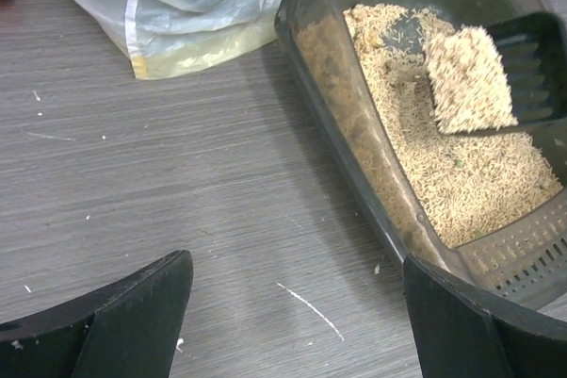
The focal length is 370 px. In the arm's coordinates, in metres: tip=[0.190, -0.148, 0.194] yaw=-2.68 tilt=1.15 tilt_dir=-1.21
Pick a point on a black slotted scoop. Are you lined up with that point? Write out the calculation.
Black slotted scoop: at (542, 68)
Spot straight below the gripper: (251, 288)
Offset right in the image ≈ 0.224 m
Offset up in the image ≈ 0.181 m
Image right, in the arm's axes = (cos(yaw), sin(yaw)) = (cos(-2.68), sin(-2.68)) = (-0.895, -0.445)
Image up, in the arm's axes = (-sin(yaw), cos(yaw)) = (0.445, -0.895)
Move = offset right · image right + offset up · image up = 0.224 · (-0.895, -0.445) + 0.181 · (0.445, -0.895) = (-0.120, -0.262) m
Target = tip + move = (0.190, -0.148) + (-0.120, -0.262) = (0.070, -0.410) m
Length of the move = √((-0.120)² + (-0.262)²) = 0.288 m
Lined up (within 0.02 m)? 0.288 ≥ 0.02, so no
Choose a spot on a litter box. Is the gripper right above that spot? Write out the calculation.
Litter box: at (530, 261)
Spot straight below the gripper: (251, 288)
Offset right in the image ≈ 0.216 m
Offset up in the image ≈ 0.022 m
Image right, in the arm's axes = (cos(yaw), sin(yaw)) = (cos(-2.68), sin(-2.68)) = (-0.895, -0.445)
Image up, in the arm's axes = (-sin(yaw), cos(yaw)) = (0.445, -0.895)
Move = offset right · image right + offset up · image up = 0.216 · (-0.895, -0.445) + 0.022 · (0.445, -0.895) = (-0.184, -0.116) m
Target = tip + move = (0.190, -0.148) + (-0.184, -0.116) = (0.006, -0.264) m
Length of the move = √((-0.184)² + (-0.116)²) = 0.218 m
Lined up (within 0.02 m)? 0.218 ≥ 0.02, so no
